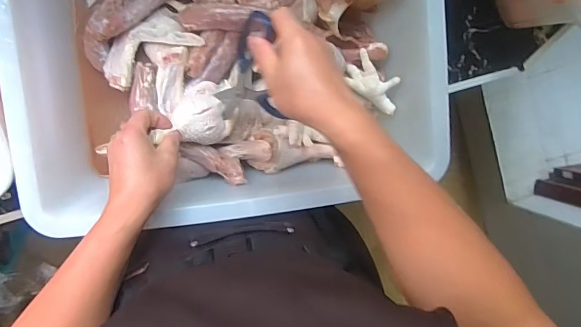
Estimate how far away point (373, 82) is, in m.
0.54
